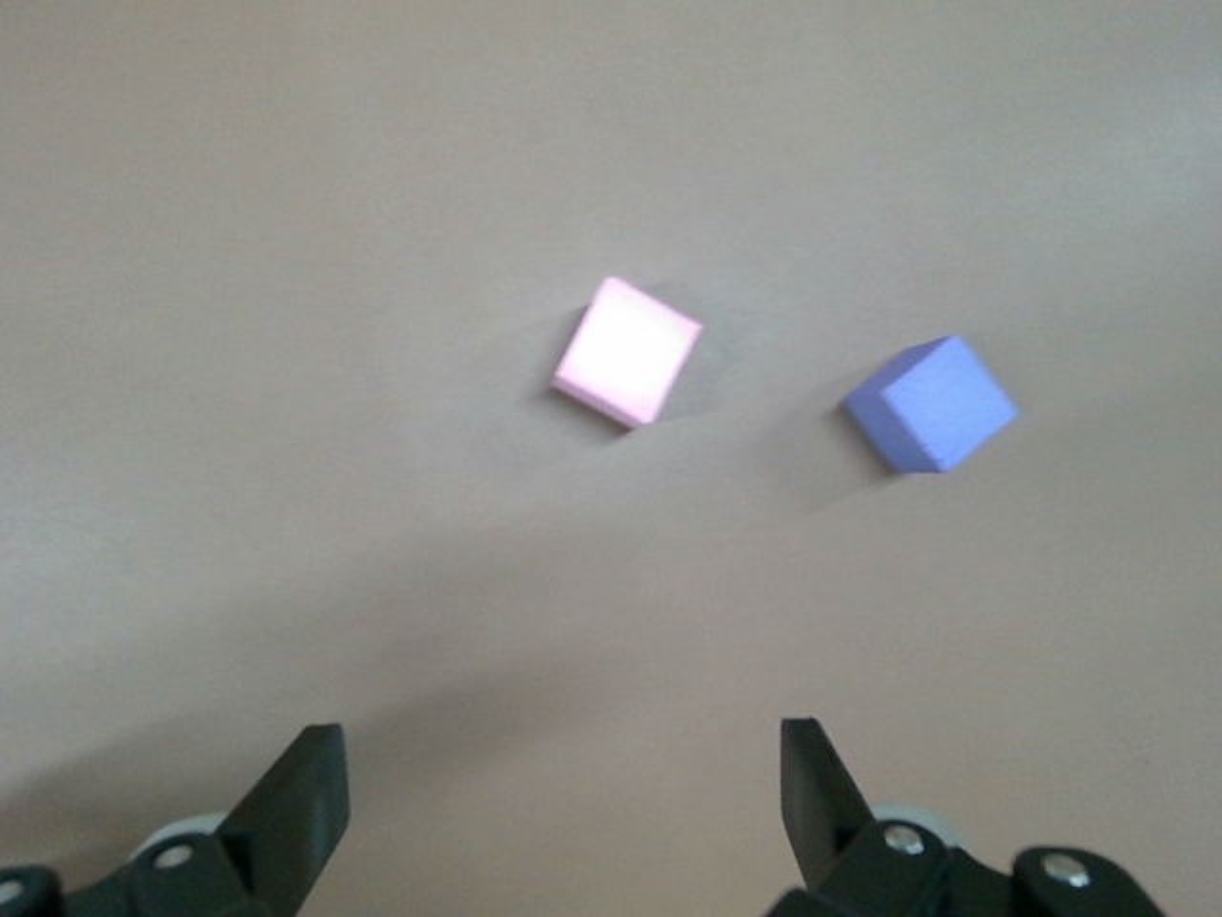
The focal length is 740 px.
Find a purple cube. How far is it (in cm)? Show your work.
Location: (928, 404)
Endpoints: (874, 451), (984, 366)
Size in the image = sqrt((984 - 874)^2 + (451 - 366)^2) = 139 px
Real size ≈ 8.4 cm
Depth = focal length * real size / size in the image = 740 * 8.4 / 139 = 44.7 cm
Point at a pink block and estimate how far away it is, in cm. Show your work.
Location: (627, 352)
Endpoints: (576, 328), (675, 382)
Size in the image = sqrt((675 - 576)^2 + (382 - 328)^2) = 113 px
Real size ≈ 6.2 cm
Depth = focal length * real size / size in the image = 740 * 6.2 / 113 = 40.6 cm
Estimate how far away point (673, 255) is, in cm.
47.1
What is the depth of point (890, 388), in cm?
42.8
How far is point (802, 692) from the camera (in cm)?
48.4
